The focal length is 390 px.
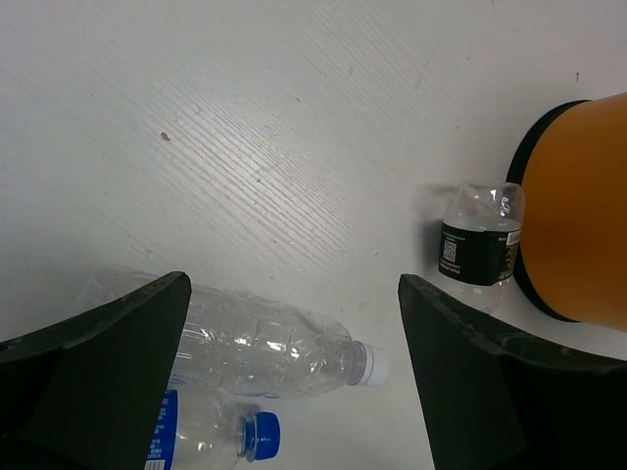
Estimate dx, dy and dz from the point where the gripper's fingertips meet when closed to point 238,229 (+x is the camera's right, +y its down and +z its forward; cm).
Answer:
(-4.4, -2.3, 13.3)

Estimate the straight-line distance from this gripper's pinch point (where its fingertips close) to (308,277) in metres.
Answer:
0.154

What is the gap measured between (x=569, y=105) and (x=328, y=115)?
0.262 meters

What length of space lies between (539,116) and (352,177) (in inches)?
8.51

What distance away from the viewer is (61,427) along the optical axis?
0.075m

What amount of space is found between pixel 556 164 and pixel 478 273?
0.128 metres

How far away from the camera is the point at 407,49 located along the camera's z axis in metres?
0.321

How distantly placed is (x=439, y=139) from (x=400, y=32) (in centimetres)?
9.5

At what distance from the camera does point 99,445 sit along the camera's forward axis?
89 millimetres

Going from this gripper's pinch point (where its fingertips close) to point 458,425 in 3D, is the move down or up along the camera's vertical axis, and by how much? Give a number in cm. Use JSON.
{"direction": "down", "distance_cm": 2.8}

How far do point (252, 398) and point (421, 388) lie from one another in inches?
7.99

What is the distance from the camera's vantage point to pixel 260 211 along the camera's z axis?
287 mm

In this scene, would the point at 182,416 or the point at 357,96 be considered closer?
the point at 182,416

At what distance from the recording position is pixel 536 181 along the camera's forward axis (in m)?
0.340

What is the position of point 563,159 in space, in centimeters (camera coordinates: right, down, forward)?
(21.8, -6.7, 32.2)

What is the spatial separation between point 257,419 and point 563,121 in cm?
36.8

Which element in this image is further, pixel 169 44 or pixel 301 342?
pixel 301 342

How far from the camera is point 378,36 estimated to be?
0.312 meters

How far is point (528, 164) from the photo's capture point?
35.4 centimetres

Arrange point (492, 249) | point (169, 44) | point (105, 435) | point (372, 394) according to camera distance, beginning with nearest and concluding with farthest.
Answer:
point (105, 435) < point (169, 44) < point (492, 249) < point (372, 394)

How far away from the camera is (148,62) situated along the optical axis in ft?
0.839

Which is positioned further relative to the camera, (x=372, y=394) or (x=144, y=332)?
(x=372, y=394)

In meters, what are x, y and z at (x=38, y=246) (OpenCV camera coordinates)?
(-0.169, 0.005, 0.241)

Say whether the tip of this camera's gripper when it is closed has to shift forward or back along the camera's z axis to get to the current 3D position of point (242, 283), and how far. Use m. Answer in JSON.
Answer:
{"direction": "forward", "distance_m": 0.136}

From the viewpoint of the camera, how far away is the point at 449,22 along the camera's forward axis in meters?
0.334

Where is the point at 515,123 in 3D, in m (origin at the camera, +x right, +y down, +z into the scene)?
(0.201, -0.110, 0.366)

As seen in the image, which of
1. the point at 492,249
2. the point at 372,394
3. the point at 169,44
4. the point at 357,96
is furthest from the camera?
the point at 372,394
